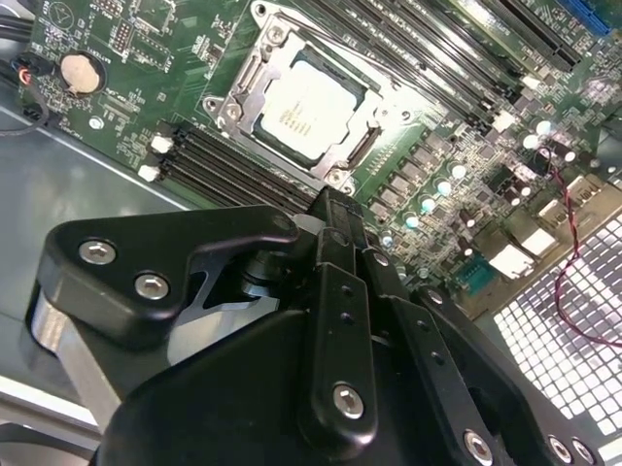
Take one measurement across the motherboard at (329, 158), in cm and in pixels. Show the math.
Actual size ≈ 28.9 cm
Edge pixels: (112, 158), (598, 158)
Size in the image = 598 − 112 = 486 px
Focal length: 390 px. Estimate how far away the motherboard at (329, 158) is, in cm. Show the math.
Distance from the camera = focal length × actual size / size in the image = 390 × 28.9 / 486 = 23.2 cm
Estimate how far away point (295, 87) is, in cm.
20.6
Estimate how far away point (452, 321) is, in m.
0.11
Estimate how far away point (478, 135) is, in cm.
22.4
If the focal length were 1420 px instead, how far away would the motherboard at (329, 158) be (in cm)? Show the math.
Distance from the camera = focal length × actual size / size in the image = 1420 × 28.9 / 486 = 84.4 cm
